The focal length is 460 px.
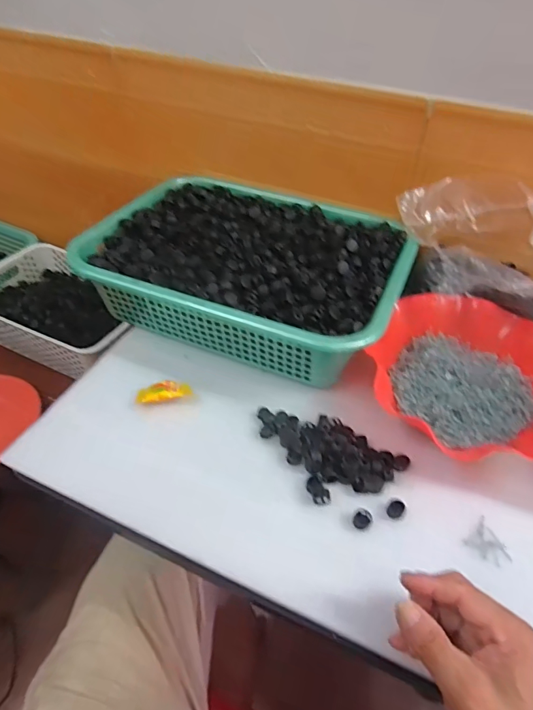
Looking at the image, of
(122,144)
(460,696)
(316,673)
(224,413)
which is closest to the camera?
(460,696)

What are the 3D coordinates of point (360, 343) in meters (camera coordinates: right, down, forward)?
(0.093, -0.011, 0.450)

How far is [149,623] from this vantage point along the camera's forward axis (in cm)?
47.3

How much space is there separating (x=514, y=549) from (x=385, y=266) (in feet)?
1.11

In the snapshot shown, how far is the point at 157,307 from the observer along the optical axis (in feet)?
1.75

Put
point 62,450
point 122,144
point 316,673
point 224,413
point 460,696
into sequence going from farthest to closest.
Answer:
point 122,144 > point 316,673 > point 224,413 > point 62,450 > point 460,696

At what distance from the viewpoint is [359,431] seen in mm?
485

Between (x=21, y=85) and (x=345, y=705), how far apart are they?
1579 mm

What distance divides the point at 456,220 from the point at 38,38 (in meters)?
0.66

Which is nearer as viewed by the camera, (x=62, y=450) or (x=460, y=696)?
(x=460, y=696)

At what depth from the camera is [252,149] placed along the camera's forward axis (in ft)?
3.31

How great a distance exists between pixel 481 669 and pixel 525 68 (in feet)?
4.03

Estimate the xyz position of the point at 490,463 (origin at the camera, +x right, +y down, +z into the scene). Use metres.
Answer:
(0.229, 0.111, 0.465)

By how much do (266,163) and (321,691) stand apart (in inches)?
44.28

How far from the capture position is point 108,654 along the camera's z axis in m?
0.43

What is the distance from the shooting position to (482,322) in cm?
55.9

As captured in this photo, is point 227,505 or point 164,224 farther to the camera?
point 164,224

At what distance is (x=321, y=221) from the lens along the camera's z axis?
0.63m

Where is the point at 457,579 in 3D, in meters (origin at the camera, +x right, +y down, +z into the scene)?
(0.140, 0.165, 0.333)

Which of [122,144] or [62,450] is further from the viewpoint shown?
[122,144]

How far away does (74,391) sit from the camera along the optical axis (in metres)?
0.51

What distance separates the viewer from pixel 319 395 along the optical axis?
51.1 centimetres

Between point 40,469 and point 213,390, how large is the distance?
19.0cm
